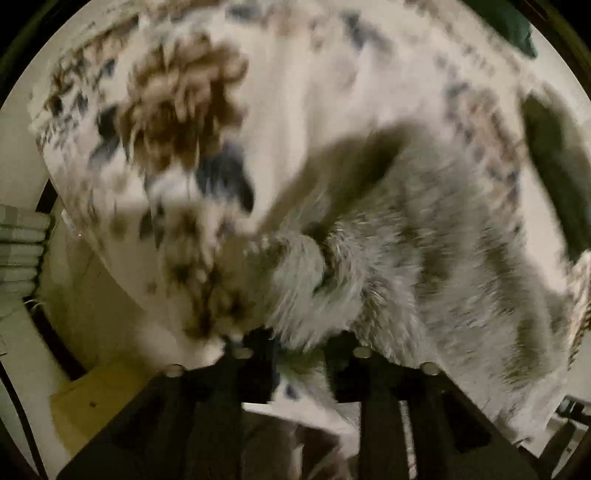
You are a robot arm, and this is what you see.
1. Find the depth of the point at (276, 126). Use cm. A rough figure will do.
approximately 13 centimeters
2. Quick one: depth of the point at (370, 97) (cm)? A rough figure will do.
approximately 14 centimeters
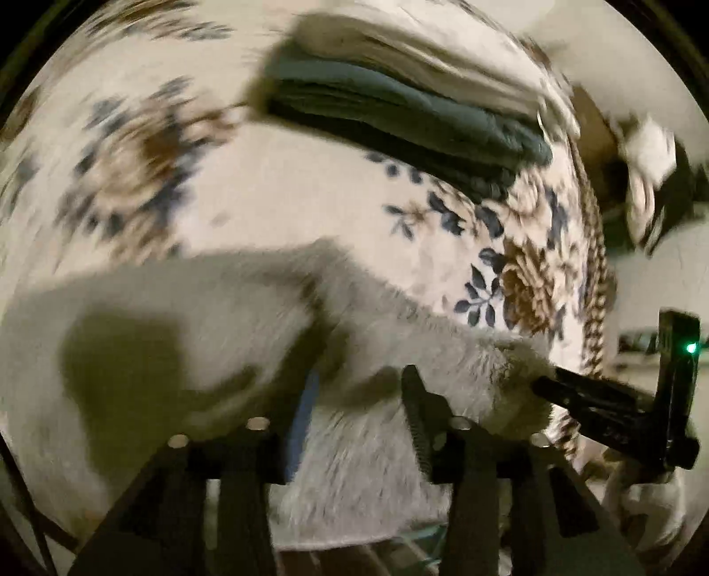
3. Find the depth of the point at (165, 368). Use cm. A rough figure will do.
approximately 14 centimeters
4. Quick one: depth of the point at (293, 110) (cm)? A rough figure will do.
approximately 21 centimeters
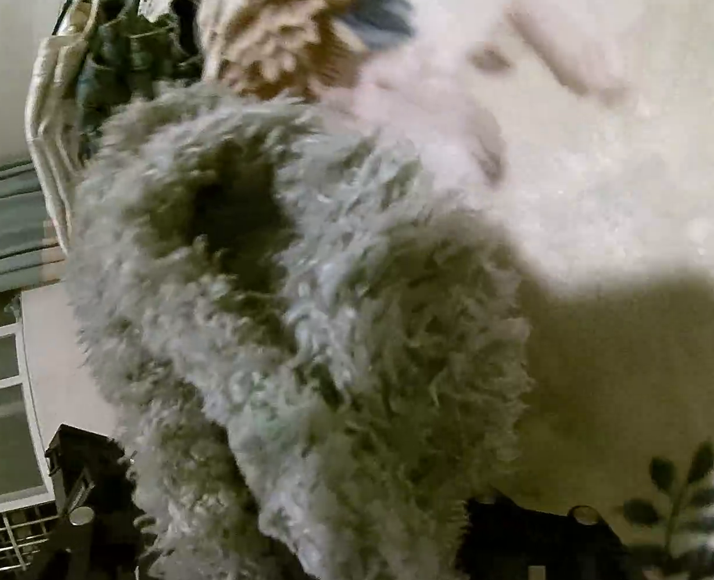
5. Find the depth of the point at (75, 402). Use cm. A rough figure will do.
approximately 111 centimeters
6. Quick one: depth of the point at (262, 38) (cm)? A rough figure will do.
approximately 12 centimeters
